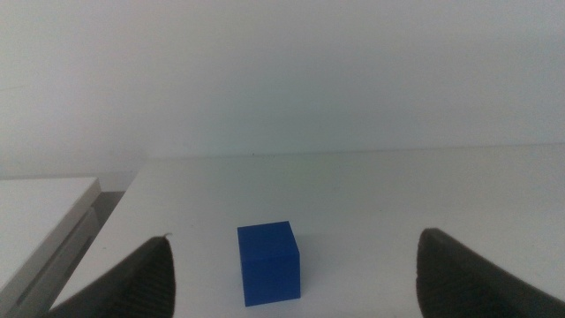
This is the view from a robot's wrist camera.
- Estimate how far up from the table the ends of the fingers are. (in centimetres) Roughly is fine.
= 19
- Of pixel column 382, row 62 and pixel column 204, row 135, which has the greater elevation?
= pixel column 382, row 62
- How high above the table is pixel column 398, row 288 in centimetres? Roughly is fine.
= 0
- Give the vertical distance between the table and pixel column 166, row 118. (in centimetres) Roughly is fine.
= 7
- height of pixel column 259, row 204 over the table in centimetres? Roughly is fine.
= 0
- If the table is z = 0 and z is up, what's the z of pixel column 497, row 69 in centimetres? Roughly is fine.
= 12
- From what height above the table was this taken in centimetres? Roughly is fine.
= 27
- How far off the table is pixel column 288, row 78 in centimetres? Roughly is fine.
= 12
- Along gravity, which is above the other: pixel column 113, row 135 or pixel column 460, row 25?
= pixel column 460, row 25
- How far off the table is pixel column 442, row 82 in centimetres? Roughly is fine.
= 11
